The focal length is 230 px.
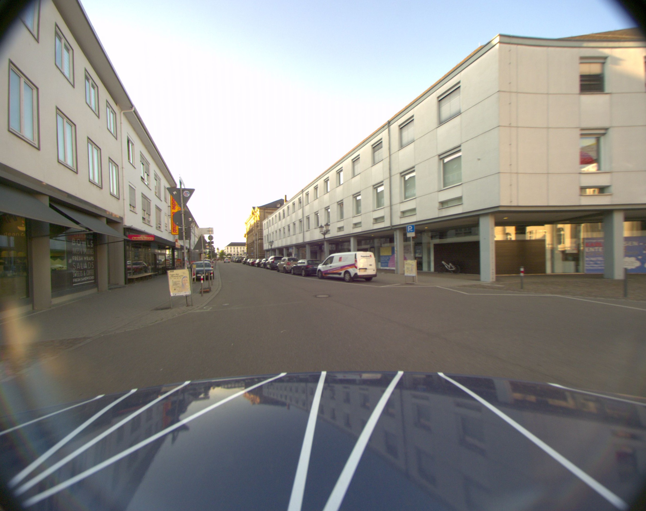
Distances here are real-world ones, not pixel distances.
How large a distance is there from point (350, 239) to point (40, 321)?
79.5 ft

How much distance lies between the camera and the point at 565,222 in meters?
13.8

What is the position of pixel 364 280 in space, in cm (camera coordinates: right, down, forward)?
(250, 136, 1400)

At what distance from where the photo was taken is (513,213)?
10.9m

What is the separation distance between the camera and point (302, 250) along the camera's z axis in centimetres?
5304

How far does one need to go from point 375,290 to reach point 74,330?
9787mm

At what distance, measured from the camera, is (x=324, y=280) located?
1597 centimetres

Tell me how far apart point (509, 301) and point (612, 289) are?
20.5ft

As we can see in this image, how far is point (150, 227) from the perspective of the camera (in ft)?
65.0

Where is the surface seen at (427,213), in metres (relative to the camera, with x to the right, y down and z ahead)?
(6.48, -2.77, 14.23)

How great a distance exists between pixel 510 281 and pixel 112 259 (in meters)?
22.8

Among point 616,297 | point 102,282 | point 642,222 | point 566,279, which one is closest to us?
point 616,297

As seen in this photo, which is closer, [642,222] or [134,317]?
[134,317]

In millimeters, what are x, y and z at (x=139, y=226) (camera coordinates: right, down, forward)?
(-13866, -2366, 17025)

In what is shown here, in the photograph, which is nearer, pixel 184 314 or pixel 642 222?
pixel 184 314

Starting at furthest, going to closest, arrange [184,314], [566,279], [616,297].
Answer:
[566,279]
[616,297]
[184,314]

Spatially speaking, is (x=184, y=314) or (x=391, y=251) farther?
(x=391, y=251)

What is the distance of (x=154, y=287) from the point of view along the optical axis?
1395 cm

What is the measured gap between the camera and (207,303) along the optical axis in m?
8.57

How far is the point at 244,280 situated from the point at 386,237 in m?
14.5

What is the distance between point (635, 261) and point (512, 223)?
715cm

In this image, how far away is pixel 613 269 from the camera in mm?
11436

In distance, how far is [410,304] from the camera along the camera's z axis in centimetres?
737
